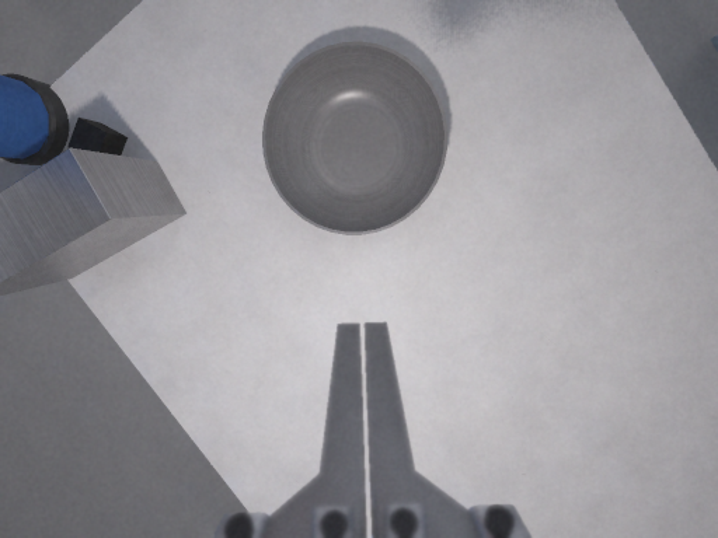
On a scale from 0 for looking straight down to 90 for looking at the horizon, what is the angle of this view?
11°
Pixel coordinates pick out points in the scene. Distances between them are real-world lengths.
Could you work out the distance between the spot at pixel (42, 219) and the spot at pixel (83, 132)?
0.122 m
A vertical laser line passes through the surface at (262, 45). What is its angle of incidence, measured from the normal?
0°
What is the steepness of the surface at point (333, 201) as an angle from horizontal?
36°
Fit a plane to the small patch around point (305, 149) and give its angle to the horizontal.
31°
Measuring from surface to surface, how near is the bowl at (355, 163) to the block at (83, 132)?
0.160 m
